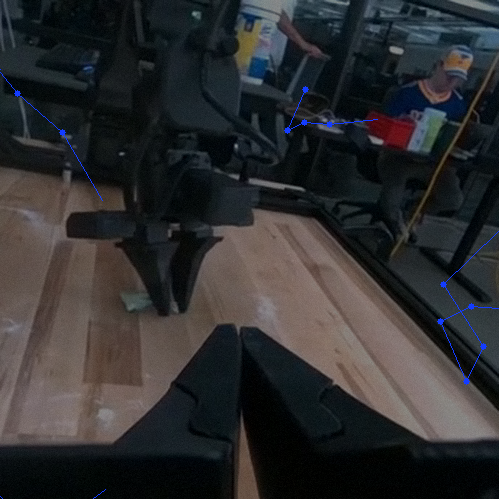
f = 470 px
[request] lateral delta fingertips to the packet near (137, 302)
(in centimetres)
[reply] left by 6.8 cm
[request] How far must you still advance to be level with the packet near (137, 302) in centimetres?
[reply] 30.1 cm
